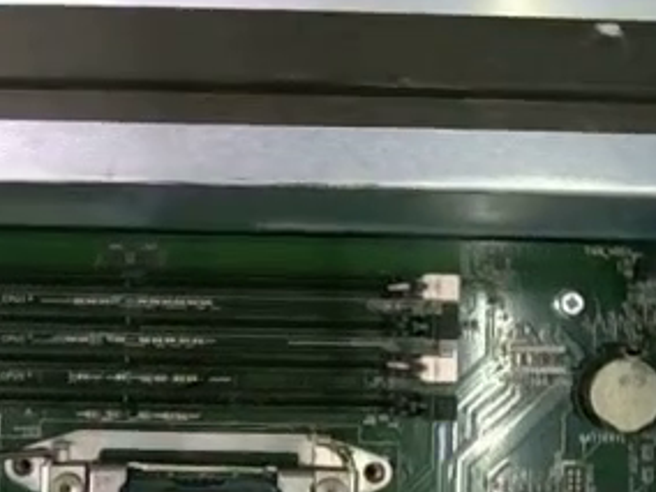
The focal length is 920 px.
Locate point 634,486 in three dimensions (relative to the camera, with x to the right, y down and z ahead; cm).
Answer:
(8.3, 6.6, 26.3)

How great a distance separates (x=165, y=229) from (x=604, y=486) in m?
0.139

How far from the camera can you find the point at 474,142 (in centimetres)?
10.1

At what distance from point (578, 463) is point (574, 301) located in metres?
0.044

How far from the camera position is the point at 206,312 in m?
0.243

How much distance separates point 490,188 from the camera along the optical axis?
101 millimetres

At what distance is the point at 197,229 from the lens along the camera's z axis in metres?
0.243

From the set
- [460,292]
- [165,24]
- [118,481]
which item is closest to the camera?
[165,24]

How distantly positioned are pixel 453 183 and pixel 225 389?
15.4 cm

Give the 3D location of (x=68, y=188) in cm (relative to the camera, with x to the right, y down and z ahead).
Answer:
(-2.9, -0.6, 9.9)

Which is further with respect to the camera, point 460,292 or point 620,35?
point 460,292

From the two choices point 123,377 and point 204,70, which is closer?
point 204,70

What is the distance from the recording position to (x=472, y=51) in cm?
10.1

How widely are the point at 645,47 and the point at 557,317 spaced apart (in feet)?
0.546

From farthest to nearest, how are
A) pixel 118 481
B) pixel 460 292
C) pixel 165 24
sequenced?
pixel 460 292 > pixel 118 481 > pixel 165 24

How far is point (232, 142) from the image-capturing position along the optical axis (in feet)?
0.318

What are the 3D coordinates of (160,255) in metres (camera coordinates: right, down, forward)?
(-0.045, 0.002, 0.243)

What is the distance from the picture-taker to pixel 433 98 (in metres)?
0.101

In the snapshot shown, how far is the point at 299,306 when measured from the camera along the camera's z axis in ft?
0.812

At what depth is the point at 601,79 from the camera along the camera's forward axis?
0.103m

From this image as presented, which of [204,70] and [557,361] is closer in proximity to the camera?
[204,70]

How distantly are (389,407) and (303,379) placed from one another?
24mm

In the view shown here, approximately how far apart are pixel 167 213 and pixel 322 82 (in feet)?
0.436
